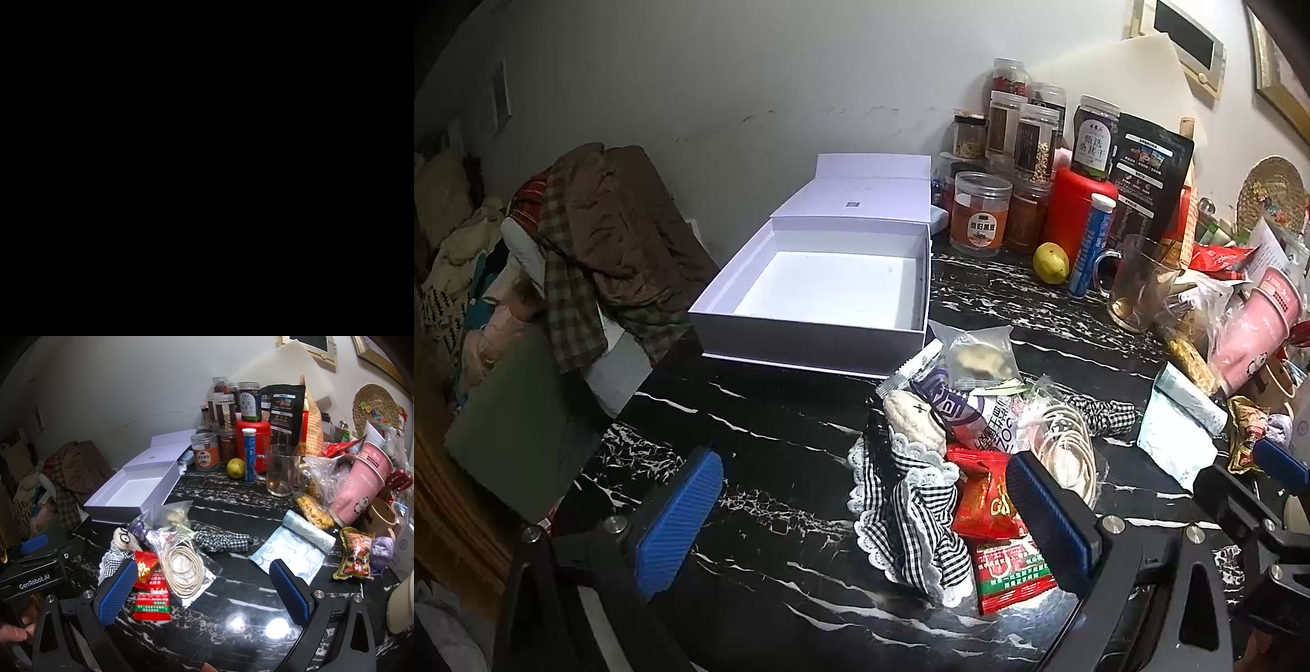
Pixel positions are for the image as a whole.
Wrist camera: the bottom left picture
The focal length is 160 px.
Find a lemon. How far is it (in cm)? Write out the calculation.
Pixel: (235, 468)
Endpoints: (235, 457), (235, 479)
Size in the image = 479 − 457 = 22 px
True size ≈ 5.9 cm
Depth = focal length × true size ÷ size in the image = 160 × 5.9 ÷ 22 = 42.9 cm
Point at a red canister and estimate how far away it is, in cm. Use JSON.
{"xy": [263, 438], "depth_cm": 37.2}
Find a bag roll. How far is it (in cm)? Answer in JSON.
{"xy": [305, 533], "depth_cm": 24.4}
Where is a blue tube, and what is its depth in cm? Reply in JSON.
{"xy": [250, 455], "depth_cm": 36.3}
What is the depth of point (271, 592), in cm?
19.9
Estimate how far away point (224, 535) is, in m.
0.267
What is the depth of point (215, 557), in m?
0.263
